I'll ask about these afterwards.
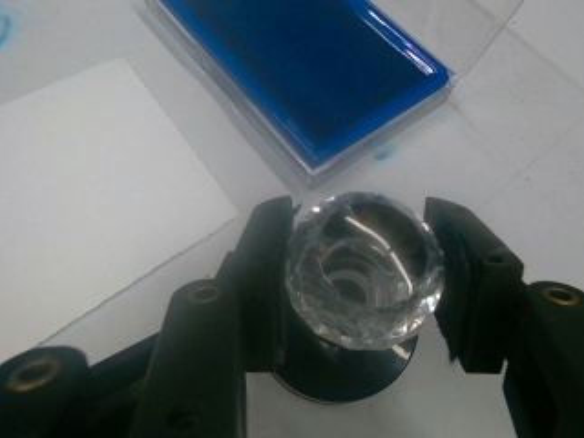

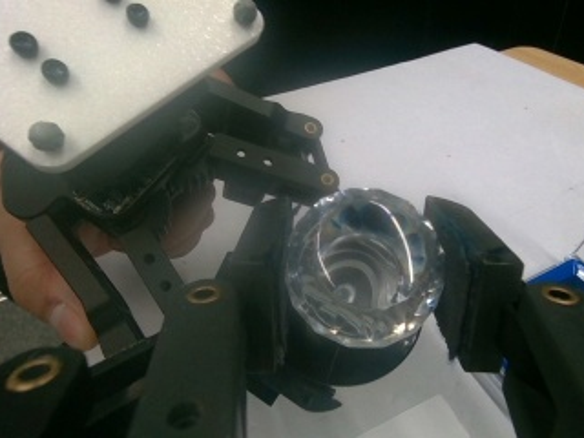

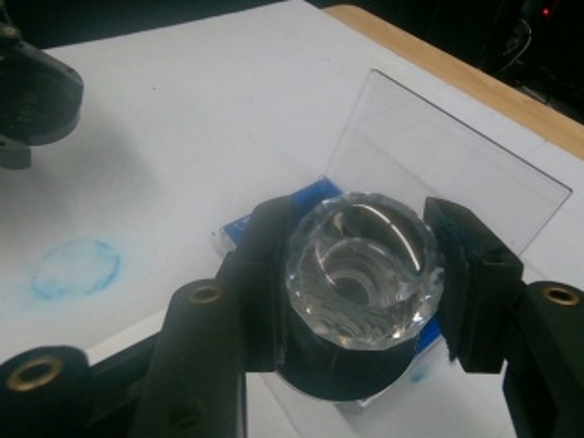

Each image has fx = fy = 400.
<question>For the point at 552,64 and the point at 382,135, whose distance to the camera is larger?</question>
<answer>the point at 552,64</answer>
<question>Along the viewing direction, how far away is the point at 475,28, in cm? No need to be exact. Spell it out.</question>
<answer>one hundred thirty-five centimetres</answer>
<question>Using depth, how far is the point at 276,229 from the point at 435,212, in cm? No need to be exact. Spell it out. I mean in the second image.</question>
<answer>four centimetres</answer>
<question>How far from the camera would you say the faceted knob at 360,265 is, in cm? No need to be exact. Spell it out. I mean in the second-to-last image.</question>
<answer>nine centimetres</answer>
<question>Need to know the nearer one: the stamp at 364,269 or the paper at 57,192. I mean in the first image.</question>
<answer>the stamp</answer>
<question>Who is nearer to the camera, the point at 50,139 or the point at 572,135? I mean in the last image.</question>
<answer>the point at 50,139</answer>
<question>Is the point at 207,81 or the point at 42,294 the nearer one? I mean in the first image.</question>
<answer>the point at 42,294</answer>
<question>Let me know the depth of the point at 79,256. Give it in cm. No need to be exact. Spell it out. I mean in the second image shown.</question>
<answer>thirteen centimetres</answer>
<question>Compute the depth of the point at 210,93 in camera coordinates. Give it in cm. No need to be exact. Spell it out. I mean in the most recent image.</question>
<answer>thirty-nine centimetres</answer>
